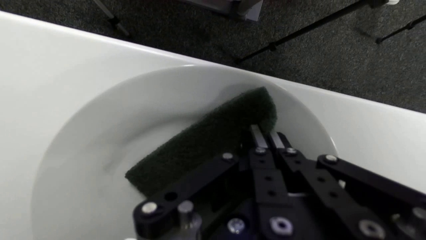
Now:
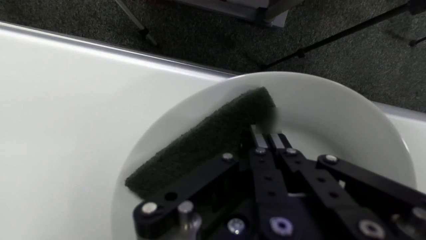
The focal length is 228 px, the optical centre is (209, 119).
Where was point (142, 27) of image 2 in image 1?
[112, 16]
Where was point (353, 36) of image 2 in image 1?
[325, 32]
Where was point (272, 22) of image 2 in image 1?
[246, 16]
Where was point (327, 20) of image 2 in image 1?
[300, 16]
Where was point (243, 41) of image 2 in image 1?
[218, 34]
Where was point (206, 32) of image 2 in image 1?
[181, 24]
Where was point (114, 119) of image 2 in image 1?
[35, 92]
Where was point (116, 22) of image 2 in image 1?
[85, 10]
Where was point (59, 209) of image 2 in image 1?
out of view
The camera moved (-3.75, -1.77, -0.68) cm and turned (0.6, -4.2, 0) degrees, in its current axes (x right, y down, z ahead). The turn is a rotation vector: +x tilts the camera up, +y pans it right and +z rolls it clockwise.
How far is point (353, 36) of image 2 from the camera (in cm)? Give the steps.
In image 1: (325, 32)
Lens distortion: small
Without the rotation = (325, 32) rotated by (-0.6, 4.2, 0) degrees = (346, 31)
Parallax in x = 346 - 353 = -7 px, too small to triangulate
Depth by eye: about 101.5 cm
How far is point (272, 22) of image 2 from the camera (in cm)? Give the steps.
In image 1: (246, 16)
Lens distortion: small
Without the rotation = (246, 16) rotated by (-0.6, 4.2, 0) degrees = (263, 17)
Parallax in x = 263 - 272 = -9 px, too small to triangulate
Depth by eye: about 94.0 cm
